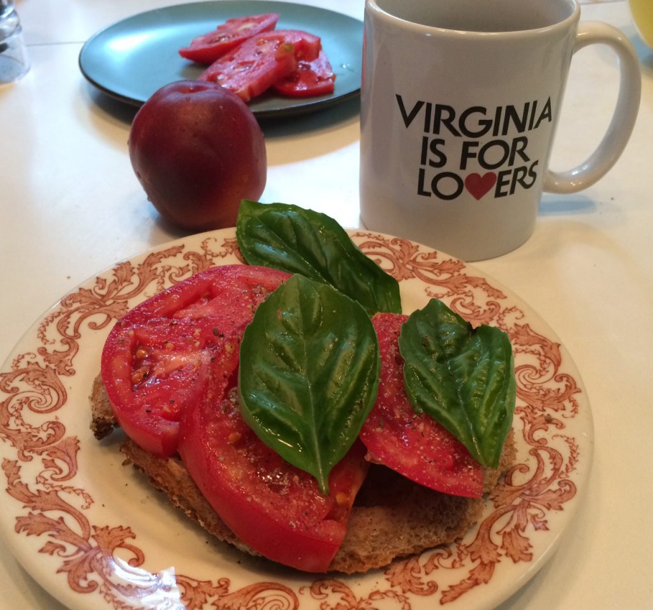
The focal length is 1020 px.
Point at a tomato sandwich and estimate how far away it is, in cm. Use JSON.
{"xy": [309, 401], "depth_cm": 32.5}
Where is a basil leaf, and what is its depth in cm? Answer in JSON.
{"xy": [308, 375], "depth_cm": 33.2}
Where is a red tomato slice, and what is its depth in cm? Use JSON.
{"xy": [180, 349], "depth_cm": 36.8}
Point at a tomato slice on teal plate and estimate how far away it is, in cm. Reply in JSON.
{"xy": [263, 61], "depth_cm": 60.1}
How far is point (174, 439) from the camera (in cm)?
33.9
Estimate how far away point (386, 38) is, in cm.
42.3
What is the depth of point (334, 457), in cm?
31.5
